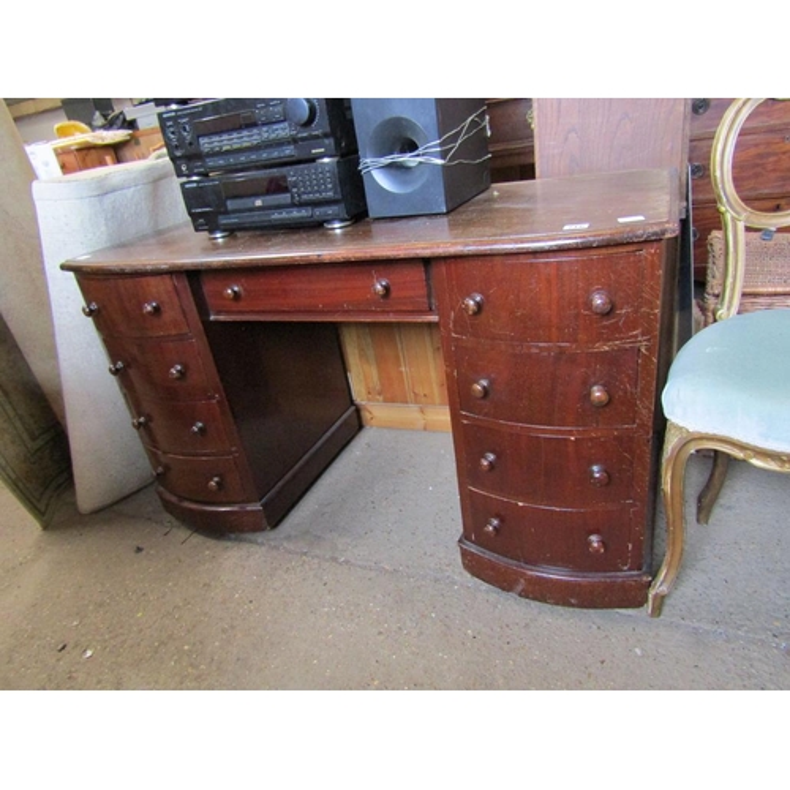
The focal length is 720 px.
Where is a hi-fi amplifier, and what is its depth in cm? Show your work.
Location: (255, 133)
Edges: (165, 139), (353, 125)
Size in the image = √((353 - 165)² + (139 - 125)²) = 189 px
True size ≈ 42.2 cm
Distance = focal length × true size / size in the image = 720 × 42.2 / 189 = 160.8 cm
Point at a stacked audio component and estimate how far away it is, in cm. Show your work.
Location: (266, 163)
Edges: (168, 154), (359, 171)
Size in the image = √((359 - 168)² + (171 - 154)²) = 192 px
True size ≈ 43.6 cm
Distance = focal length × true size / size in the image = 720 × 43.6 / 192 = 163.5 cm
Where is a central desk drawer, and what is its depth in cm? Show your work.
Location: (319, 289)
Edges: (204, 293), (427, 286)
Size in the image = √((427 - 204)² + (293 - 286)²) = 223 px
True size ≈ 48.0 cm
Distance = focal length × true size / size in the image = 720 × 48.0 / 223 = 155.0 cm
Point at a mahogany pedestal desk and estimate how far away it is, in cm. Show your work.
Location: (504, 361)
Edges: (106, 342), (661, 384)
Size in the image = √((661 - 106)² + (384 - 342)²) = 557 px
True size ≈ 120.4 cm
Distance = focal length × true size / size in the image = 720 × 120.4 / 557 = 155.6 cm
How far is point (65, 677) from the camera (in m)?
1.70
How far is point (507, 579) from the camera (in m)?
1.70
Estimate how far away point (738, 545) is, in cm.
175.9
